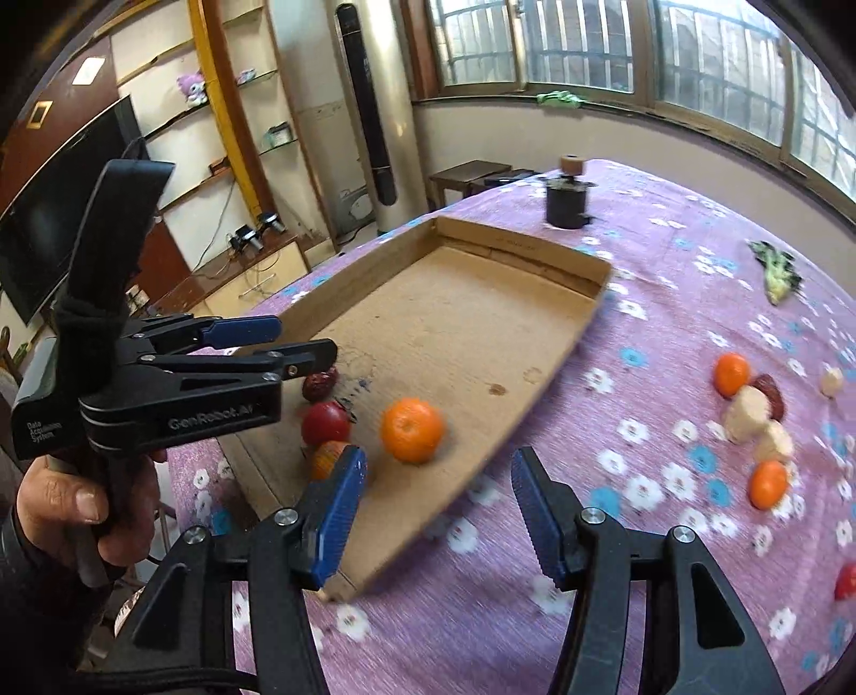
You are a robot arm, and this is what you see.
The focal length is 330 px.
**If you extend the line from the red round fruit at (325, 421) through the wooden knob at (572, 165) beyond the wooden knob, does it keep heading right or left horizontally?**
right

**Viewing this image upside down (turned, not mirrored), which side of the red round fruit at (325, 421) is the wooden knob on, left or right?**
left

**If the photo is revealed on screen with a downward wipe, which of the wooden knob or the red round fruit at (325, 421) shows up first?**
the wooden knob

